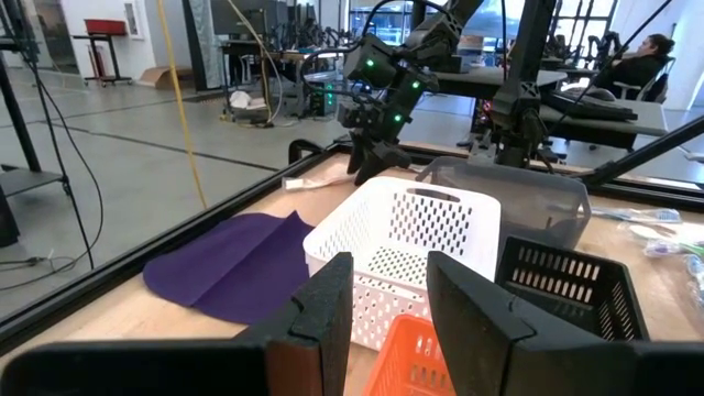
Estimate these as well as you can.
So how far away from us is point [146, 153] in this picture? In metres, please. 3.31 m
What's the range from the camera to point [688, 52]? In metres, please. 4.06 m
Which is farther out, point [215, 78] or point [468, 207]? point [215, 78]
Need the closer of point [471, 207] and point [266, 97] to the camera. point [471, 207]
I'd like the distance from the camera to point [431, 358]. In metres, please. 0.25 m
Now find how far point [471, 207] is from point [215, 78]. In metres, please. 6.26 m
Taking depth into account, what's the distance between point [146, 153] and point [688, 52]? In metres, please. 5.95 m
